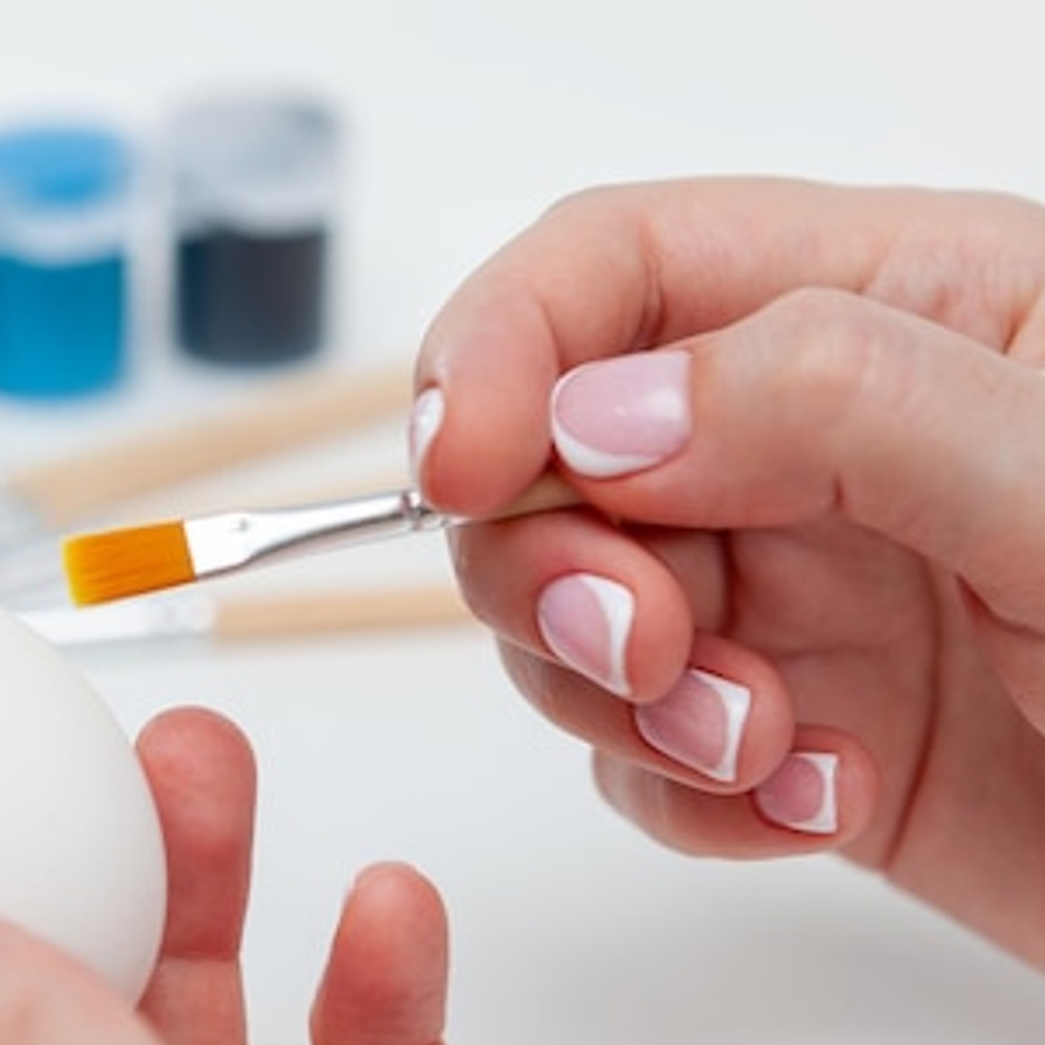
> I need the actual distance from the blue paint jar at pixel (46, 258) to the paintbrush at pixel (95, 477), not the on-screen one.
4.3 centimeters
